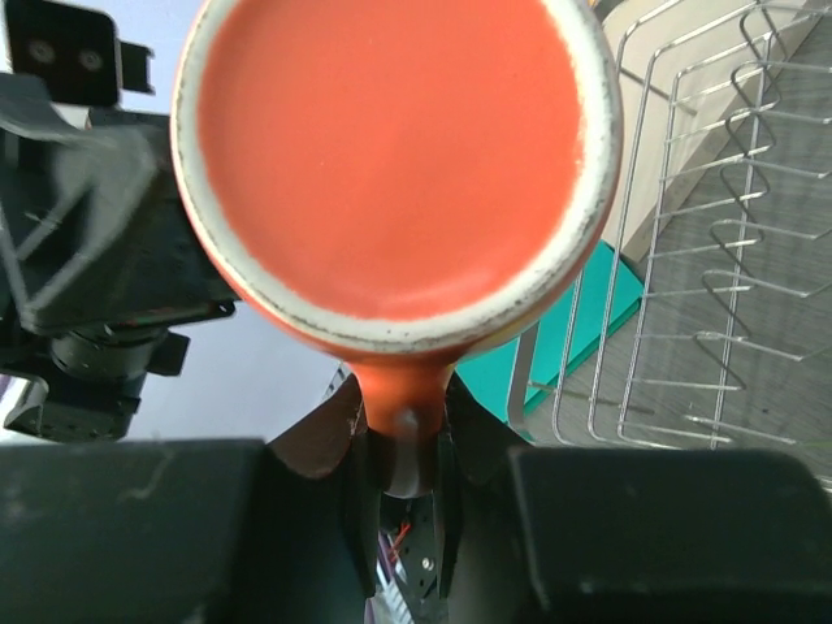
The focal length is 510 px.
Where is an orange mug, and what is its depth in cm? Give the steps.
Position in the image: (397, 168)
Edge pixels: (206, 248), (590, 248)
Size in the image = 590 − 206 = 384 px
Physical size ≈ 4.9 cm
Depth = focal length × physical size / size in the image = 510 × 4.9 / 384 = 6.5 cm
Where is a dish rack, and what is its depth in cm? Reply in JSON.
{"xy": [720, 364], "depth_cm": 31.8}
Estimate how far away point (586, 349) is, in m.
0.408
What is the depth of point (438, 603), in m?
0.448
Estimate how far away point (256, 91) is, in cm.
6.4
